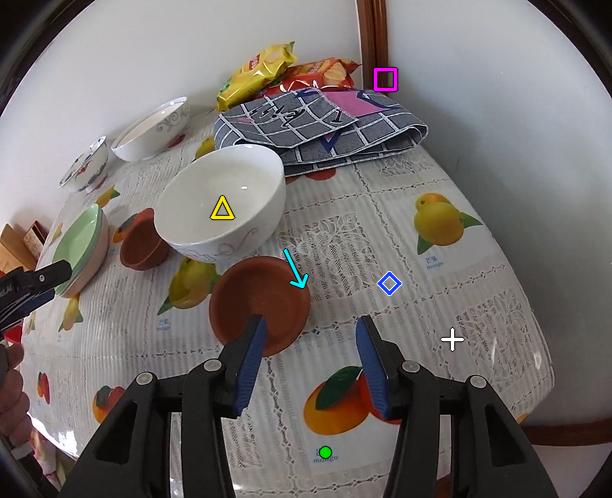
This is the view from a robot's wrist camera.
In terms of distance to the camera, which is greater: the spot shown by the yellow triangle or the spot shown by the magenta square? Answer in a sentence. Of the pair the spot shown by the yellow triangle and the spot shown by the magenta square, the one farther out is the spot shown by the magenta square.
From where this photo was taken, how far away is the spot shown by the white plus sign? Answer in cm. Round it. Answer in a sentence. From the lens, the spot shown by the white plus sign is about 15 centimetres away.
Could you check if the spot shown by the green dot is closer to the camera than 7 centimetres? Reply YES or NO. NO
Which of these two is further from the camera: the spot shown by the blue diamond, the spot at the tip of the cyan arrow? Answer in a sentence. As for the spot shown by the blue diamond and the spot at the tip of the cyan arrow, the farther away is the spot shown by the blue diamond.
